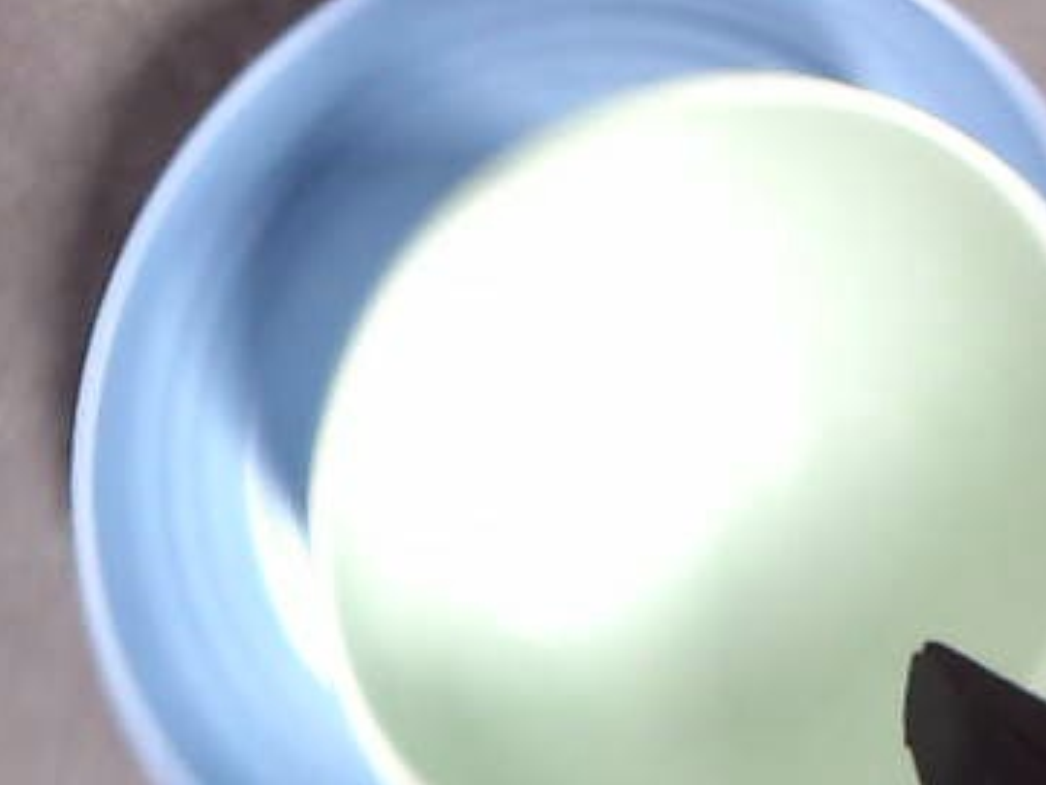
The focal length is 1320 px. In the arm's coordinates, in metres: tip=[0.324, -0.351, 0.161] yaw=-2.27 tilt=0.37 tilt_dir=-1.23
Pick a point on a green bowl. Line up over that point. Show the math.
Green bowl: at (742, 396)
Spot straight below the gripper: (333, 546)
Gap right in the image ≈ 0.087 m
Gap up in the image ≈ 0.019 m
Image right, in the arm's axes = (cos(yaw), sin(yaw)) = (cos(-2.27), sin(-2.27)) = (-0.644, -0.765)
Image up, in the arm's axes = (-sin(yaw), cos(yaw)) = (0.765, -0.644)
Move = gap right * image right + gap up * image up = 0.087 * (-0.644, -0.765) + 0.019 * (0.765, -0.644) = (-0.041, -0.079) m
New position = tip + move = (0.324, -0.351) + (-0.041, -0.079) = (0.283, -0.430) m
Length of the move = sqrt((-0.041)^2 + (-0.079)^2) = 0.089 m
Lined up before moving (within 0.02 m)? 0.089 >= 0.02, so no
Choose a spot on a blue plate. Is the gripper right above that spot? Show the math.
Blue plate: at (524, 18)
Spot straight below the gripper: (333, 546)
Gap right in the image ≈ 0.040 m
Gap up in the image ≈ 0.088 m
Image right, in the arm's axes = (cos(yaw), sin(yaw)) = (cos(-2.27), sin(-2.27)) = (-0.644, -0.765)
Image up, in the arm's axes = (-sin(yaw), cos(yaw)) = (0.765, -0.644)
Move = gap right * image right + gap up * image up = 0.040 * (-0.644, -0.765) + 0.088 * (0.765, -0.644) = (0.042, -0.087) m
New position = tip + move = (0.324, -0.351) + (0.042, -0.087) = (0.366, -0.438) m
Length of the move = sqrt(0.042^2 + (-0.087)^2) = 0.097 m
Lined up (within 0.02 m)? 0.097 >= 0.02, so no
